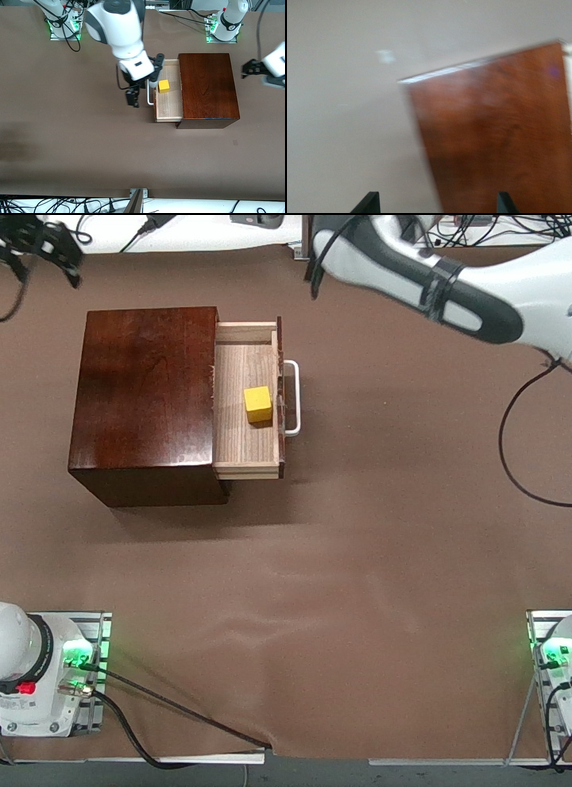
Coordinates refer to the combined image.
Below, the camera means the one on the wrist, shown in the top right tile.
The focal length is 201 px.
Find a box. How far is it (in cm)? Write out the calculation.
Pixel: (499, 134)
Opposite edges: (429, 168), (571, 132)
Size in pixels = sqrt((571 - 429)^2 + (168 - 132)^2) = 146 px
True size ≈ 24.6 cm
Depth = focal length * true size / size in pixels = 201 * 24.6 / 146 = 33.9 cm
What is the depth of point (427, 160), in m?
0.331
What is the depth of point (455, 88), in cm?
31.0
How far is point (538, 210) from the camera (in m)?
0.363
